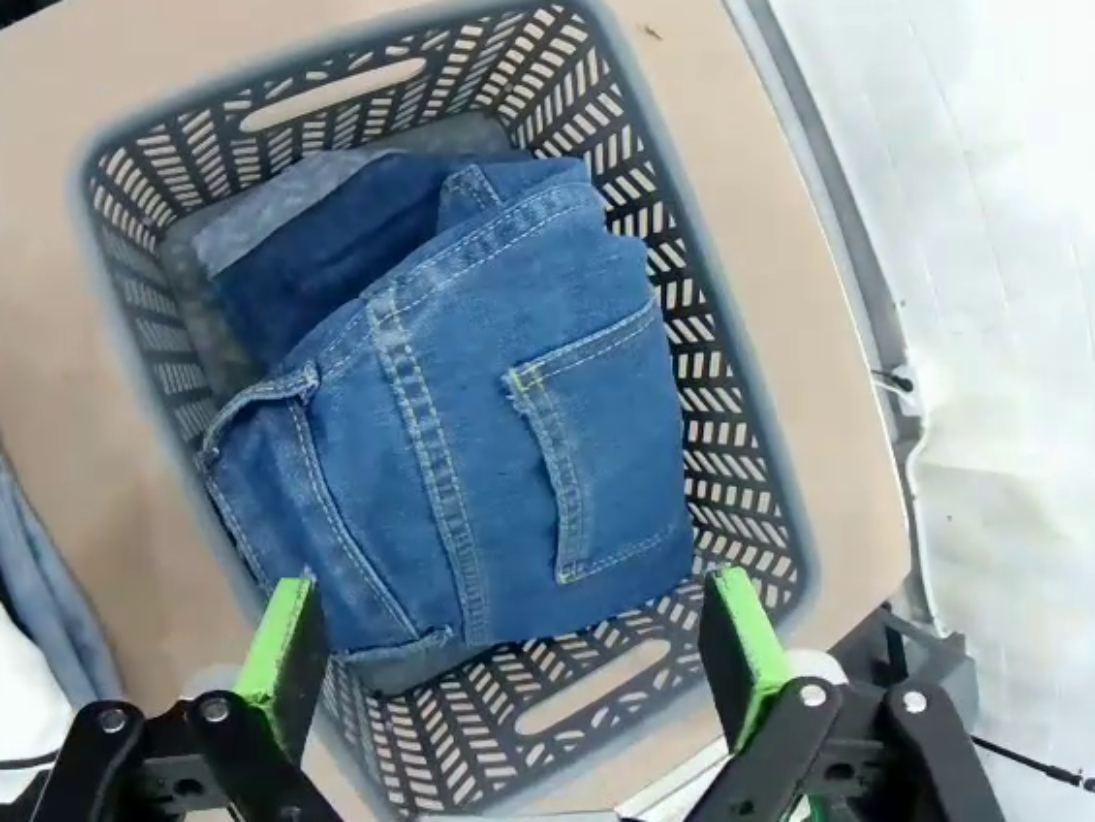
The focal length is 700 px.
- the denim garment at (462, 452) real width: 18.1 centimeters
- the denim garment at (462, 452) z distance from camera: 23.8 centimeters
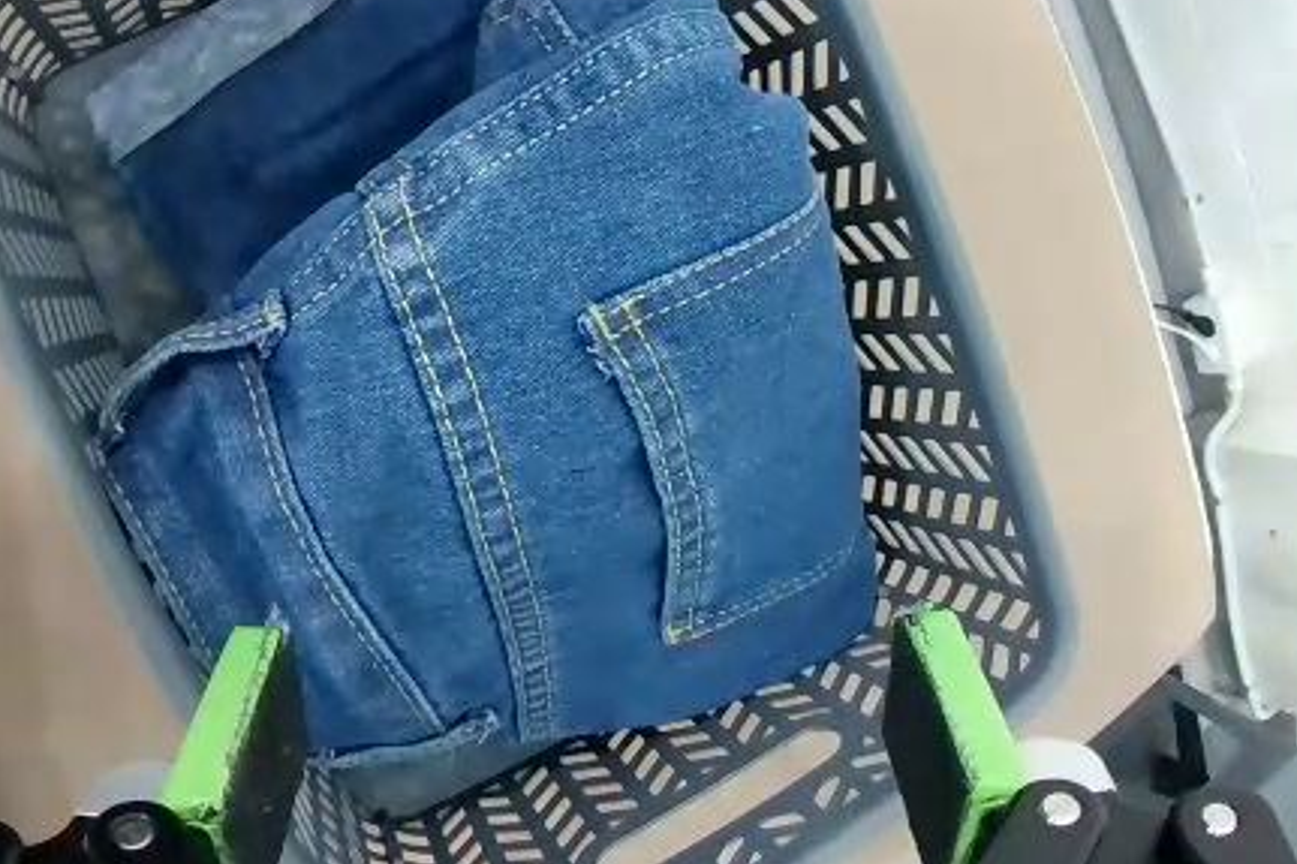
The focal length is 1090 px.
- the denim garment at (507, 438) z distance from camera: 23.2 centimeters
